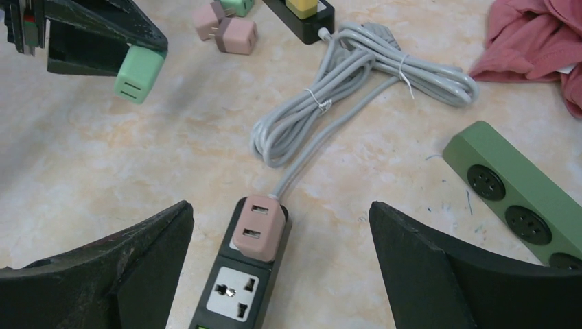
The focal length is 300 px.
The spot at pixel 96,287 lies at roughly 2.9 in from the camera.
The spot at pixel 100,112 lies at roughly 14.7 in from the camera.
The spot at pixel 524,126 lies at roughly 12.3 in from the camera.
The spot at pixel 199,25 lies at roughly 15.6 in from the camera.
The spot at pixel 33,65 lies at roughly 16.7 in from the camera.
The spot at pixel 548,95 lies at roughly 12.8 in from the camera.
